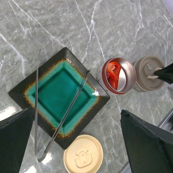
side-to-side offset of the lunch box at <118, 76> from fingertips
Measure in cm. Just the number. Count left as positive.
-11.4
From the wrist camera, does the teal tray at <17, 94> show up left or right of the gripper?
left
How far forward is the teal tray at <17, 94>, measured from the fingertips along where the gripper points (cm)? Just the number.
15.7
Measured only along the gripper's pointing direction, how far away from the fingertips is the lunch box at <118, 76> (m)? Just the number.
0.272
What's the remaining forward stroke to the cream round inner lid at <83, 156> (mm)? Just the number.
57
